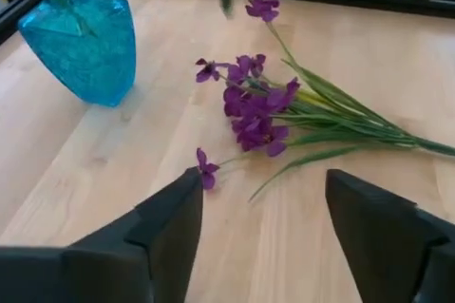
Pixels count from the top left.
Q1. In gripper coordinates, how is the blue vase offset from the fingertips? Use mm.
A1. Travel 133 millimetres to the left, 42 millimetres up and 157 millimetres forward.

